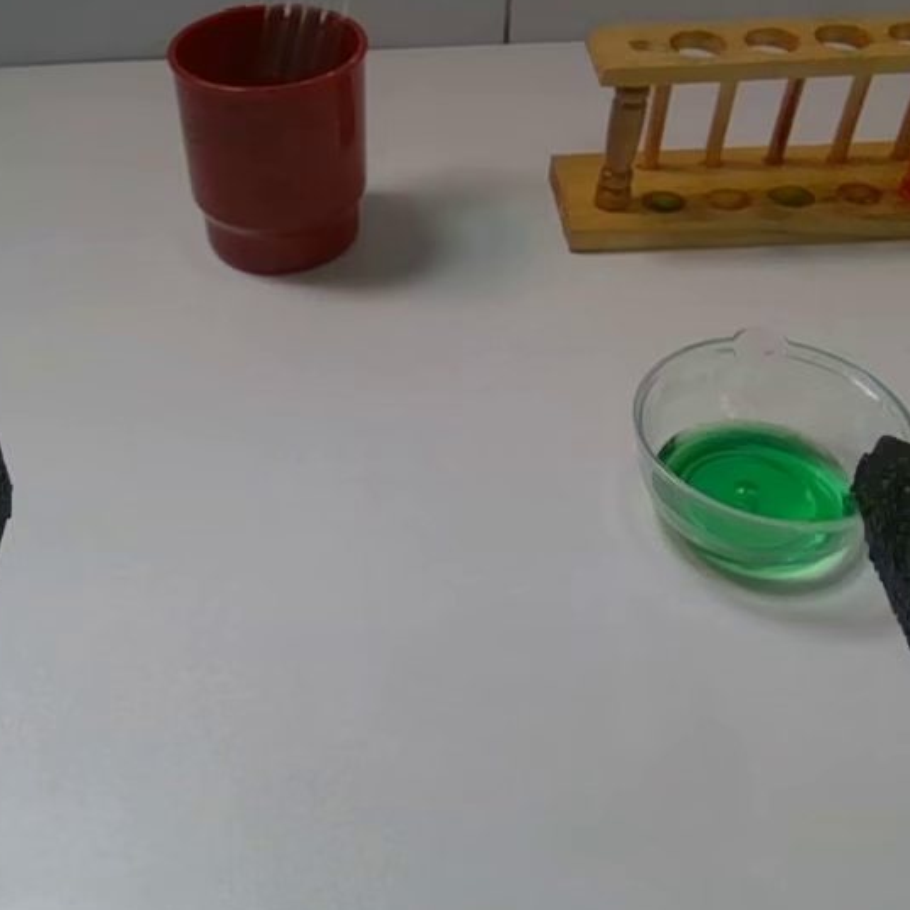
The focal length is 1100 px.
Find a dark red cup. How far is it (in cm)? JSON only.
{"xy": [266, 127], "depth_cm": 43.0}
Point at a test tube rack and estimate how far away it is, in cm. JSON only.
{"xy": [651, 195], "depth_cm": 49.9}
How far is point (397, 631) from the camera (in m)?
0.352
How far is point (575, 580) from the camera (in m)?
0.363
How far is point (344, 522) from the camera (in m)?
0.385
